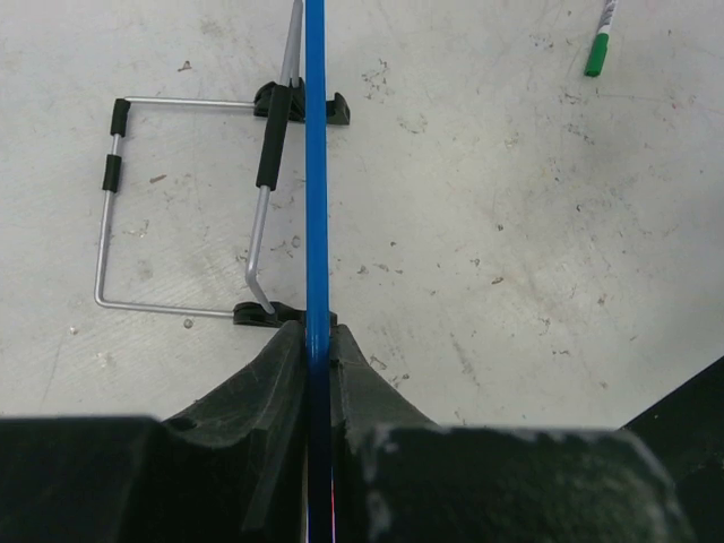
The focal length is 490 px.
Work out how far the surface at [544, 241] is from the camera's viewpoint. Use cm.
about 42.1 centimeters
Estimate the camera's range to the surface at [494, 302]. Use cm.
about 40.3 centimeters
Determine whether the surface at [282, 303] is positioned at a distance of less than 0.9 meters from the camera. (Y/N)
Y
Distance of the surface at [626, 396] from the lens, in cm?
about 41.9 centimeters
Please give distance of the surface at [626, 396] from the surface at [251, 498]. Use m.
about 0.440 meters
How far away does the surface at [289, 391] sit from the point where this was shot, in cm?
about 9.3 centimeters
